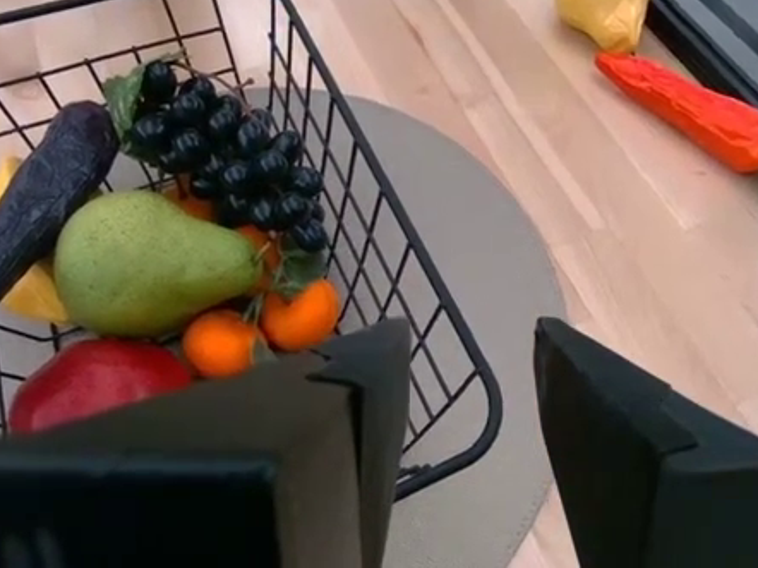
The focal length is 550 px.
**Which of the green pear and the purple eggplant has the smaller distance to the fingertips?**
The green pear

